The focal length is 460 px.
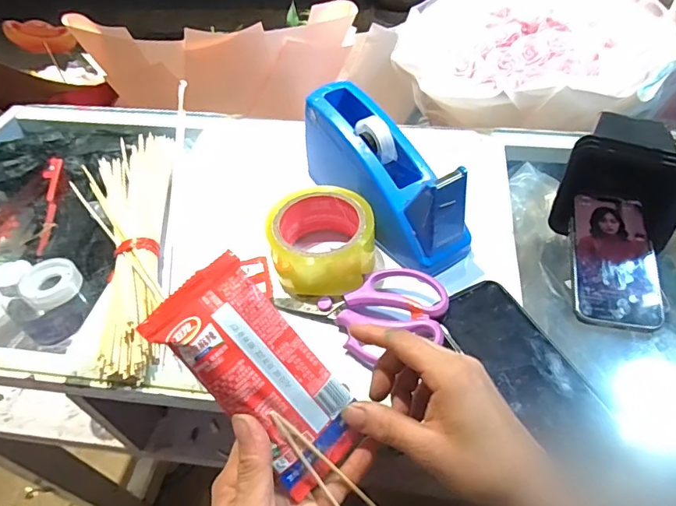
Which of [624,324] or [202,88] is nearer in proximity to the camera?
[624,324]

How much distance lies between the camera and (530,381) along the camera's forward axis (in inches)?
13.94

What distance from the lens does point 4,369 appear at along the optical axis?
41.7cm

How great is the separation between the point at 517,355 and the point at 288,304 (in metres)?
0.204

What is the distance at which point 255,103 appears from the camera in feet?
2.856

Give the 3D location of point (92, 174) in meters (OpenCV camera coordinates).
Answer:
(-0.293, -0.094, 0.576)

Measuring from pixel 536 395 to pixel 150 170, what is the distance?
47.2 cm

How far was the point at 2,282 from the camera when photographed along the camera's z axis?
1.745 feet

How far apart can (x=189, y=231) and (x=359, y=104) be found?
0.741 feet

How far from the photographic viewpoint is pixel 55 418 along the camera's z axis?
55.9cm

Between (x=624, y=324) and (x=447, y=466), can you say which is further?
(x=624, y=324)

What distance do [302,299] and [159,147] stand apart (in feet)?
0.972

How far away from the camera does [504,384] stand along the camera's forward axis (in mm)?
357

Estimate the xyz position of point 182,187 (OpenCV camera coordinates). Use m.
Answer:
(-0.176, -0.075, 0.542)

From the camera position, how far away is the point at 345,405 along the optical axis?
280mm

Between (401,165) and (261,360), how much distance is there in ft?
0.874

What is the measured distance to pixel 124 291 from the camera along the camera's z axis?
42.8 cm

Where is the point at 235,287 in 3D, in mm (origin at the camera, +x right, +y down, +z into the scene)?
(-56, 19, 260)

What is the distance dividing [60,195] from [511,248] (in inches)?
22.35

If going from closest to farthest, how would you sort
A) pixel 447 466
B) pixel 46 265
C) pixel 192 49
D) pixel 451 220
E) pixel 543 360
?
1. pixel 447 466
2. pixel 543 360
3. pixel 451 220
4. pixel 46 265
5. pixel 192 49

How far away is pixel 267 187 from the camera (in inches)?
22.10

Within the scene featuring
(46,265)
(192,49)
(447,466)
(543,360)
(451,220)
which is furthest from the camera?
(192,49)

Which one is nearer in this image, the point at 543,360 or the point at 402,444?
the point at 402,444
